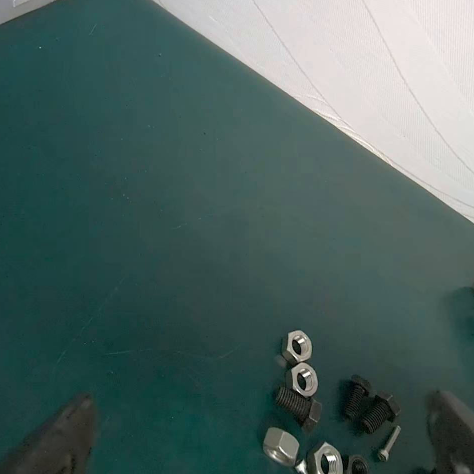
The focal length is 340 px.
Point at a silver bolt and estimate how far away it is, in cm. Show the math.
Position in the image: (383, 451)
Endpoints: (380, 460), (395, 425)
Size in pixels = √((395 - 380)² + (460 - 425)²) = 38 px
True size ≈ 3.1 cm
Depth = focal length × true size / size in pixels = 340 × 3.1 / 38 = 27.7 cm
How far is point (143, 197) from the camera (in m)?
0.308
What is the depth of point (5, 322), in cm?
21.5
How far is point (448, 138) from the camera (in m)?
0.514
